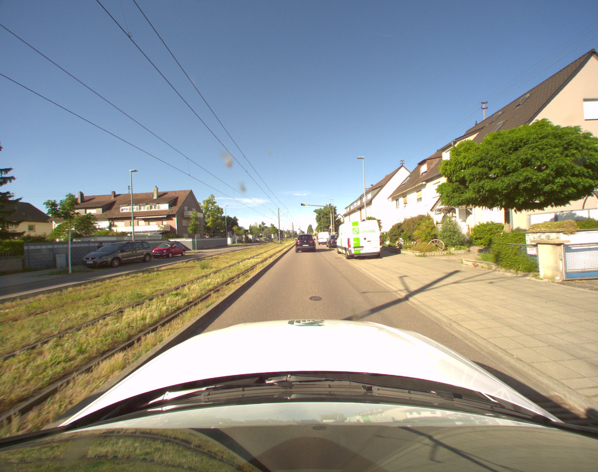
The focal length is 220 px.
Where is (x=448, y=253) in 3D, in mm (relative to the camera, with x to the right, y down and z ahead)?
(7983, 1025, 12273)

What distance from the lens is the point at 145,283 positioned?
318 inches

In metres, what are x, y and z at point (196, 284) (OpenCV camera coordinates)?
(-3.54, 1.64, 7.42)

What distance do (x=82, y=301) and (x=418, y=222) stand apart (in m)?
20.0

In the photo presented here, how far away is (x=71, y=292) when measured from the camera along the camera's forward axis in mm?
7348

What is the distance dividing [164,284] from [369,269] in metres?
7.89

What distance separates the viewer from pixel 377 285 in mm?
6696

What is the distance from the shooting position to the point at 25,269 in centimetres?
1348

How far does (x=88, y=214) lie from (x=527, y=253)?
20724 mm

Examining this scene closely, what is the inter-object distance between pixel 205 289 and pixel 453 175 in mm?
9245

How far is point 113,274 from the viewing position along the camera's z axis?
11.5 metres

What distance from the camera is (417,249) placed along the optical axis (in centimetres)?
1292

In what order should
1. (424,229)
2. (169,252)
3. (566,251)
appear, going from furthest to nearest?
(169,252) → (424,229) → (566,251)

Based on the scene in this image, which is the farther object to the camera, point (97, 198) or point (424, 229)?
point (97, 198)

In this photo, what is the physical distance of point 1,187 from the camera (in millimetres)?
27404

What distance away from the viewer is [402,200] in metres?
27.4

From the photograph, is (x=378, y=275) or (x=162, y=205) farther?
(x=162, y=205)

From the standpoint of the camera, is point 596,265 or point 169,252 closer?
point 596,265

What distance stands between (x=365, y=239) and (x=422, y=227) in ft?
15.9

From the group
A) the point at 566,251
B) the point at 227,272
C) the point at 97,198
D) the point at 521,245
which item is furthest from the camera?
the point at 97,198

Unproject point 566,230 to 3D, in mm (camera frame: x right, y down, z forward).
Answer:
(6630, -107, 5630)

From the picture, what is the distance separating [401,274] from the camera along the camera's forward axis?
788 cm

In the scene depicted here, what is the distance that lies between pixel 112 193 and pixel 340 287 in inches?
2256
